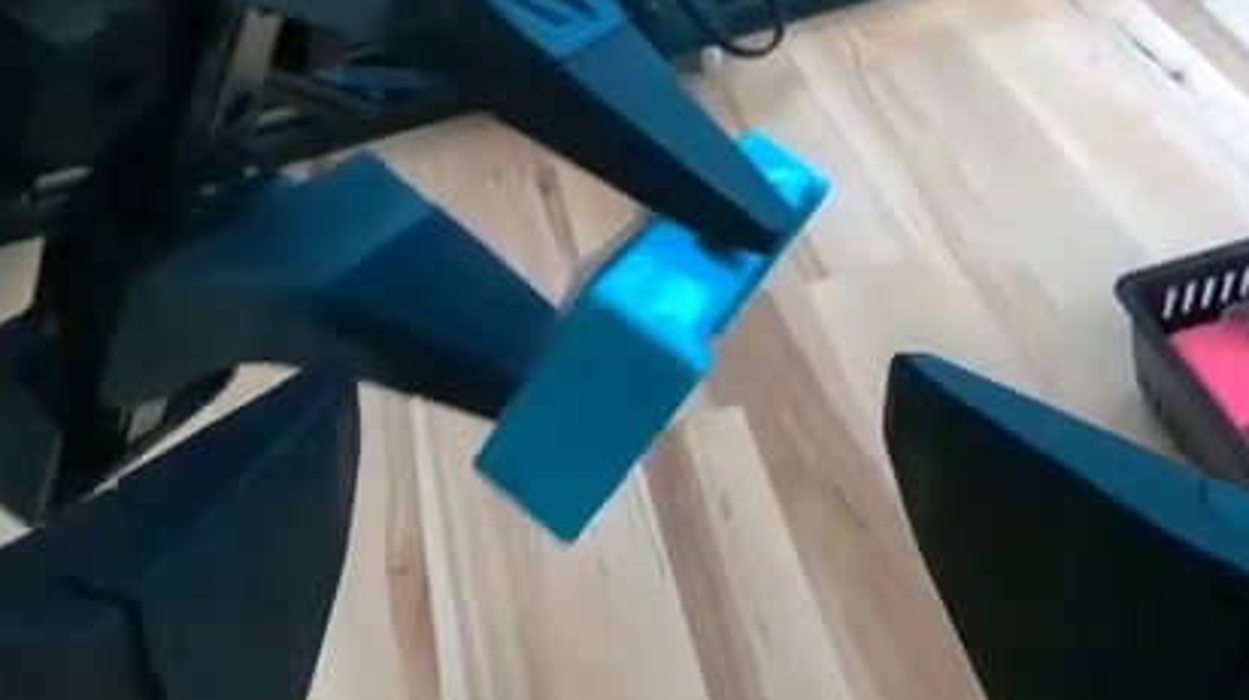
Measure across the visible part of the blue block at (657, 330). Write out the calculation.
Actual size: about 1.6 cm
Opposite edges: (590, 278), (707, 370)
Size in the image = sqrt((707 - 590)^2 + (370 - 278)^2) = 149 px
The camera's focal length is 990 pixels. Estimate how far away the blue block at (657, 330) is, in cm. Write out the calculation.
Depth = focal length * actual size / size in the image = 990 * 1.6 / 149 = 10.6 cm
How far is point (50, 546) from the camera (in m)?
0.064
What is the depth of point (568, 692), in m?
0.331
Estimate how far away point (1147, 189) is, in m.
0.422
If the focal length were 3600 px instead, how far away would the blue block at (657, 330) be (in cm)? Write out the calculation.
Depth = focal length * actual size / size in the image = 3600 * 1.6 / 149 = 38.7 cm
